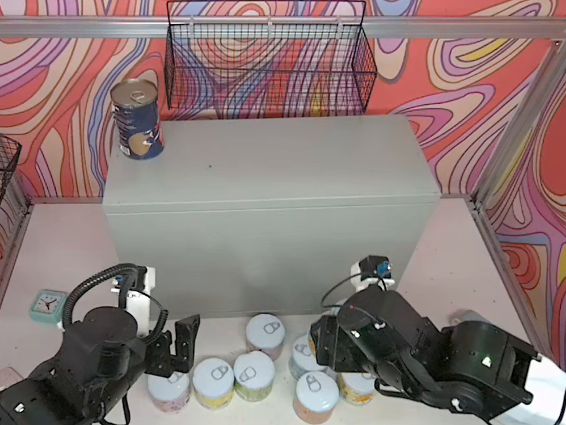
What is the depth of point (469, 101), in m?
1.074
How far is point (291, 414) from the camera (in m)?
0.886
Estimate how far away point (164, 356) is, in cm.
60.1
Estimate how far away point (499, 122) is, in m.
1.123
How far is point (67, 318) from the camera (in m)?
0.481
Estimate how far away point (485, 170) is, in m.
1.241
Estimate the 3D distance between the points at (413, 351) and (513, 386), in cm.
8.9
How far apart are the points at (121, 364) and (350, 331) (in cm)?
24.2
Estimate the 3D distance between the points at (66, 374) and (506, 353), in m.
0.433
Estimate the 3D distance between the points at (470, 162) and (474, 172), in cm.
3.7
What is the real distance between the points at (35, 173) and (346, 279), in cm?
92.6
